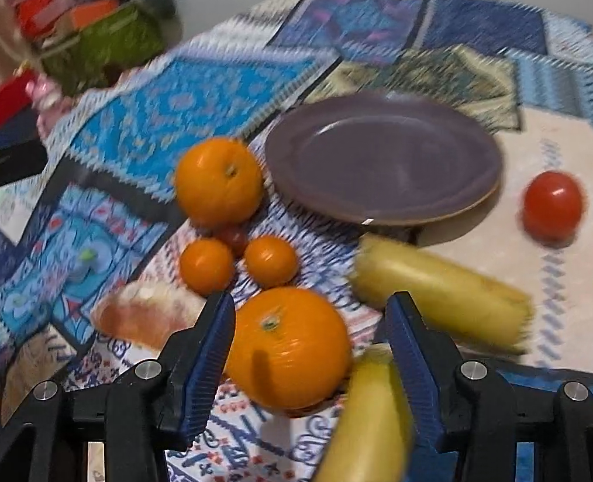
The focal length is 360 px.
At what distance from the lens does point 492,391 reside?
64mm

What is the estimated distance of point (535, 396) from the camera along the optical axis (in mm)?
65

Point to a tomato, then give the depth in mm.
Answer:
(552, 206), 196 mm

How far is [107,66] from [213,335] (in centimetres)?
125.1

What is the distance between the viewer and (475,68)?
371 mm

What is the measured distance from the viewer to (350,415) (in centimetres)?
15.0

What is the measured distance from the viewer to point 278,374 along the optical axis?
0.155 meters

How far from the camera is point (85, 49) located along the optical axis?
1.118 metres

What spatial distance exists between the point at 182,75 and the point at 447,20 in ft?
1.384

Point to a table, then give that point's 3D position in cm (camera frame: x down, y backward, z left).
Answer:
(582, 154), at (-7.4, -24.8, -26.1)

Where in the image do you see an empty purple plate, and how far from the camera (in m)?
(383, 159), 0.288 m

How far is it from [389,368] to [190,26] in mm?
1708

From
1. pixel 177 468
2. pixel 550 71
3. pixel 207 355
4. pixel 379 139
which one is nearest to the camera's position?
pixel 207 355

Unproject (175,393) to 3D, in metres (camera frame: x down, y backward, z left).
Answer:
(0.034, -0.072, 0.027)

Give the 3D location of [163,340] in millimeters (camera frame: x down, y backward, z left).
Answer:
(60, -202, 80)

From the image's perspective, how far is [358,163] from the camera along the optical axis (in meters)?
0.287

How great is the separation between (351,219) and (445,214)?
0.195ft

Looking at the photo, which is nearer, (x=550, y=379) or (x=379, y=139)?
(x=550, y=379)

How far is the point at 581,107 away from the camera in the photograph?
31.2 cm

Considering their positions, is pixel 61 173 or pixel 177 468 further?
pixel 61 173
